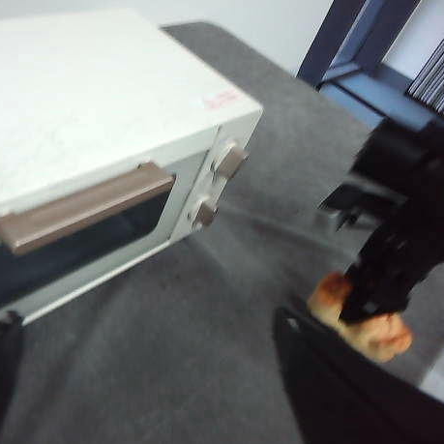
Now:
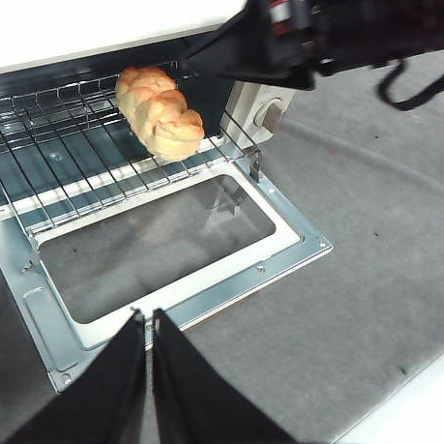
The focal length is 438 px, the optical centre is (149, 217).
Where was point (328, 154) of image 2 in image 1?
[255, 234]
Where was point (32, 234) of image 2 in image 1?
out of view
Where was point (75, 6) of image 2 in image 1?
[0, 141]
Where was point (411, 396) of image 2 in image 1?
out of view
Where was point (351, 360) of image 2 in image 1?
out of view
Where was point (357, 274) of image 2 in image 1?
hidden
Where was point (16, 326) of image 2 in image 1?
out of view
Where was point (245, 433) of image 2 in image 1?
on the gripper
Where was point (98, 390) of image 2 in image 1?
on the gripper
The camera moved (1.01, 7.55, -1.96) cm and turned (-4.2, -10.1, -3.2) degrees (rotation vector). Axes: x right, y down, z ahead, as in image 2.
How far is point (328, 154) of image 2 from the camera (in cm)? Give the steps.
Match in image 1: (255, 234)
Lens distortion: small
With the camera's turn undone = (255, 234) rotated by (4.2, 10.1, 3.2) degrees = (341, 210)
Disparity in y = 210 - 154 = 56 px
Pixels from centre = 210 - 217 = -7 px
Depth = (focal length × move down - pixels from centre × move ahead) / disparity = (438 × 7.55 - (-7) × (-1.96)) / 56 = (3306.9 - 13.72) / 56 = 3293.18 / 56 = 58.8 cm
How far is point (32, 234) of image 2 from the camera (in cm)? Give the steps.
Match in image 1: out of view, so can't triangulate
Depth ≈ 38.5 cm
